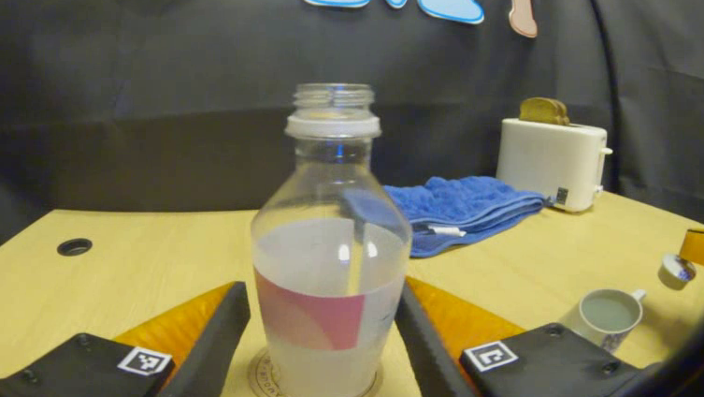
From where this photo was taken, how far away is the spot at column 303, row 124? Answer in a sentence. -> The depth of the spot at column 303, row 124 is 0.093 meters.
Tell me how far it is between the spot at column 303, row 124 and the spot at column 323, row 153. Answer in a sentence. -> The distance of the spot at column 303, row 124 from the spot at column 323, row 153 is about 0.012 meters.
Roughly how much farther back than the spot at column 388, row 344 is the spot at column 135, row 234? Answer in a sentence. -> Relative to the camera, the spot at column 135, row 234 is deeper than the spot at column 388, row 344 by 0.121 meters.
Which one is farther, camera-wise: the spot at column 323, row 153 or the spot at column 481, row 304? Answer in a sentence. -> Out of the spot at column 323, row 153 and the spot at column 481, row 304, the one further from the camera is the spot at column 481, row 304.
